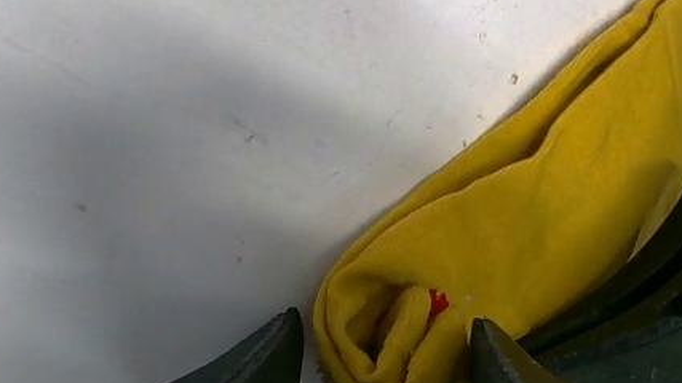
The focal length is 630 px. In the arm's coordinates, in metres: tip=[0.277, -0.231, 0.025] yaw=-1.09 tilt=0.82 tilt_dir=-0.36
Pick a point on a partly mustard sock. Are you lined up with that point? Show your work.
Partly mustard sock: at (547, 203)
Where the gripper would land if lowered vertically: (383, 328)
Offset right in the image: about 0.055 m
Offset up in the image: about 0.022 m
Image right, in the arm's axes = (cos(yaw), sin(yaw)) = (cos(-1.09), sin(-1.09)) = (0.462, -0.887)
Image up, in the arm's axes = (-sin(yaw), cos(yaw)) = (0.887, 0.462)
Move = offset right * image right + offset up * image up = 0.055 * (0.462, -0.887) + 0.022 * (0.887, 0.462) = (0.045, -0.039) m
New position = tip + move = (0.277, -0.231) + (0.045, -0.039) = (0.322, -0.270) m
Distance to move = sqrt(0.045^2 + (-0.039)^2) = 0.060 m
Lined up (within 0.02 m)? 0.060 >= 0.02, so no
